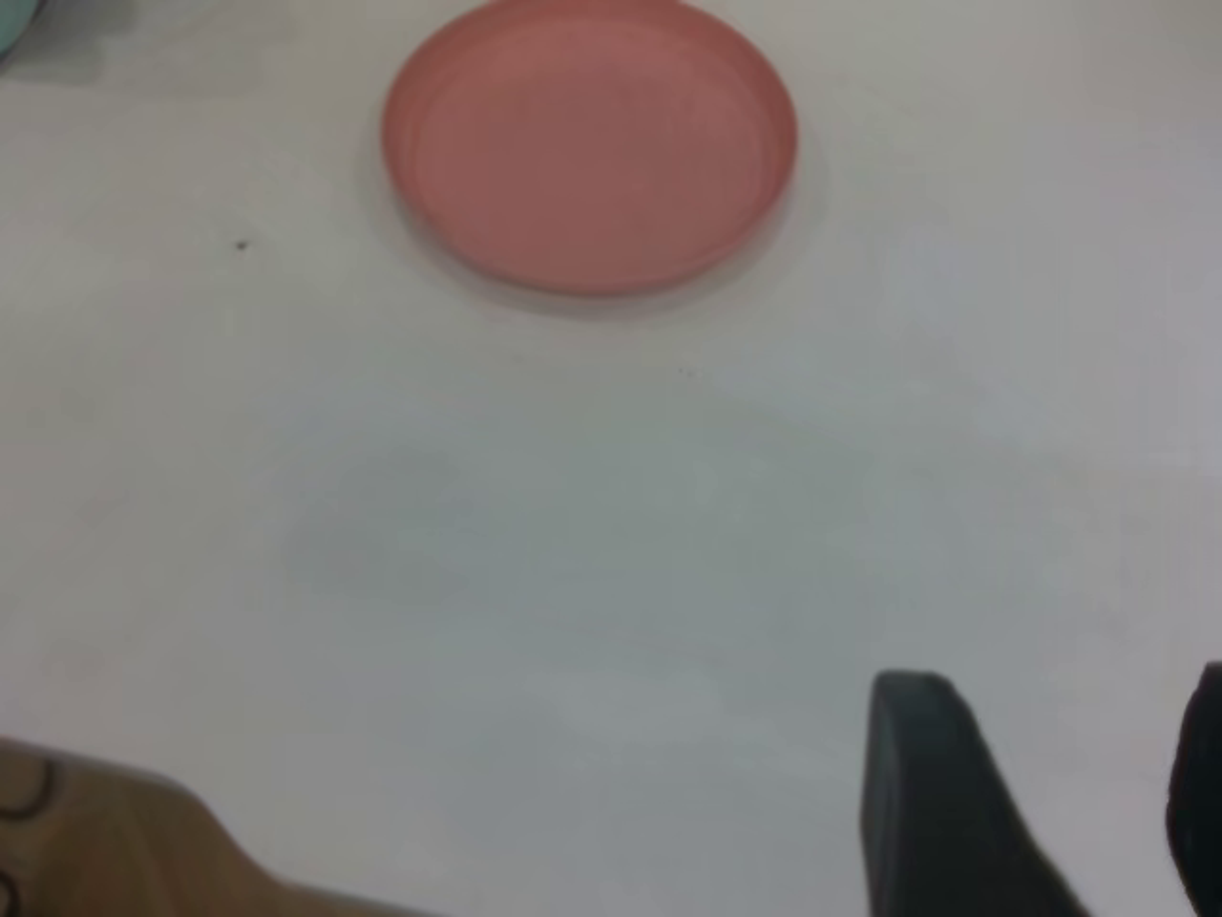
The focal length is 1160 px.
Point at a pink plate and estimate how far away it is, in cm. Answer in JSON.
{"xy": [587, 144], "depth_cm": 58.7}
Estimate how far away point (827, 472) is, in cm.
49.8
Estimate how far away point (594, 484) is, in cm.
49.4
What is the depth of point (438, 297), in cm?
54.3
